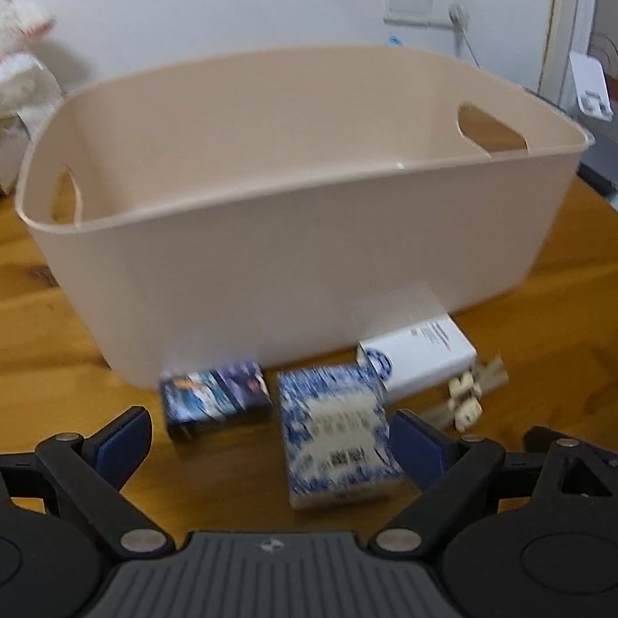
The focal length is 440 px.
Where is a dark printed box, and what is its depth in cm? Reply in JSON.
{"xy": [216, 399], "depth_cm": 19.5}
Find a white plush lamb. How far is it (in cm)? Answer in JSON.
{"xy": [3, 58], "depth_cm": 38.6}
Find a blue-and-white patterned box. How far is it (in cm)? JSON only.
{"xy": [335, 442], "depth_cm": 17.7}
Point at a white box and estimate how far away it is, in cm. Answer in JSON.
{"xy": [416, 355], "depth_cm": 21.5}
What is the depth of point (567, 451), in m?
0.08
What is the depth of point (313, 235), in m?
0.16
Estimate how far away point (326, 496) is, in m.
0.17
